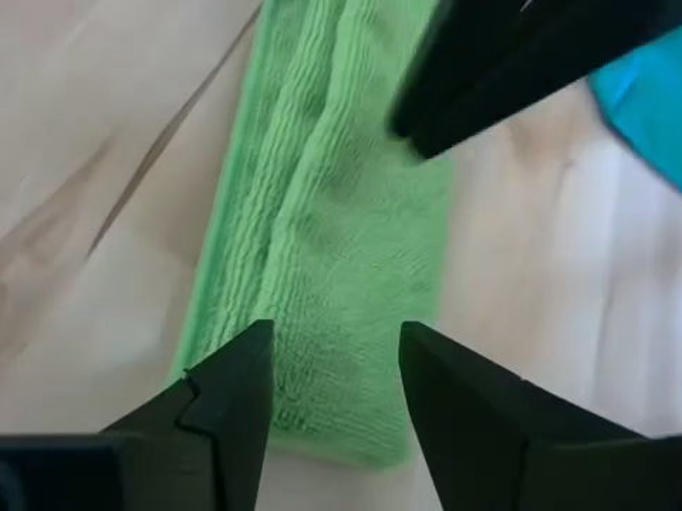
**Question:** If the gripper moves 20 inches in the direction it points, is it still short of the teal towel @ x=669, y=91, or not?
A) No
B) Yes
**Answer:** A

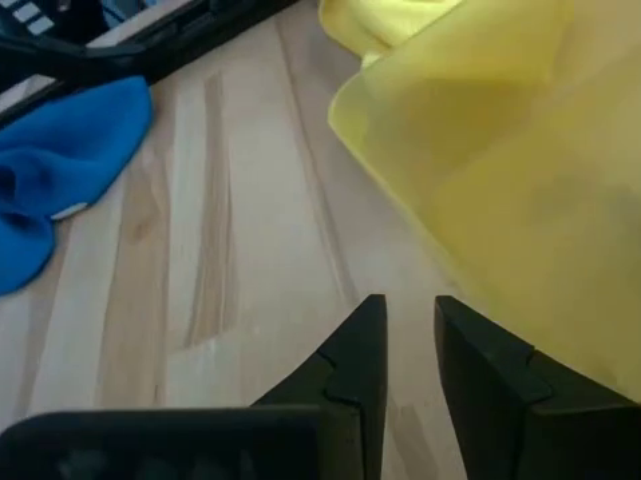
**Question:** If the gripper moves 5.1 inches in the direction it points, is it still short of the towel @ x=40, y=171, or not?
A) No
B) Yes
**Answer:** B

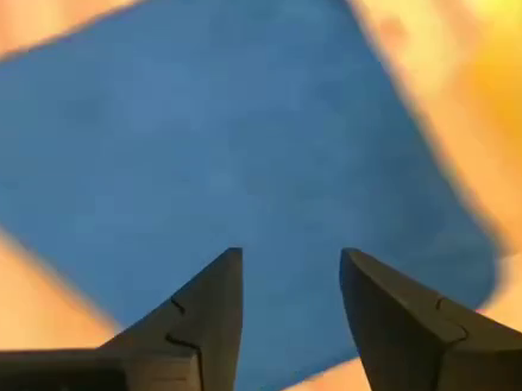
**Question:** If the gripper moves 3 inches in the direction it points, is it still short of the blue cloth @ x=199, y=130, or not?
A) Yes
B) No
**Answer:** A

